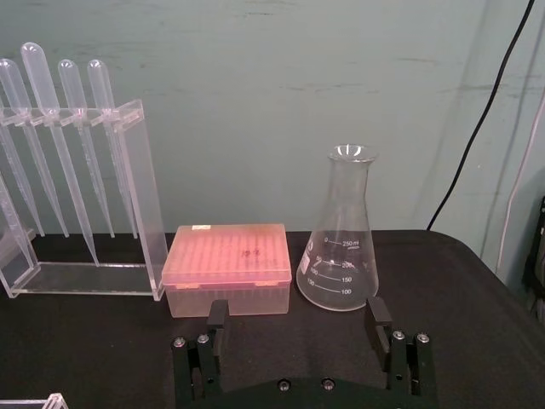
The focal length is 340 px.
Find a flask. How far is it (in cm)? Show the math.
Location: (341, 243)
Edge pixels: (337, 146), (337, 311)
Size in the image = 311 - 146 = 165 px
Actual size ≈ 16.0 cm
Distance = focal length * actual size / size in the image = 340 * 16.0 / 165 = 33.0 cm
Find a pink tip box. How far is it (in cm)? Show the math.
Location: (227, 267)
Edge pixels: (162, 272), (290, 268)
Size in the image = sqrt((290 - 162)^2 + (272 - 268)^2) = 128 px
Actual size ≈ 11.7 cm
Distance = focal length * actual size / size in the image = 340 * 11.7 / 128 = 31.1 cm
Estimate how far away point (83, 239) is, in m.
0.432
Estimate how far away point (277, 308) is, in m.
0.325
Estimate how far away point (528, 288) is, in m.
0.924
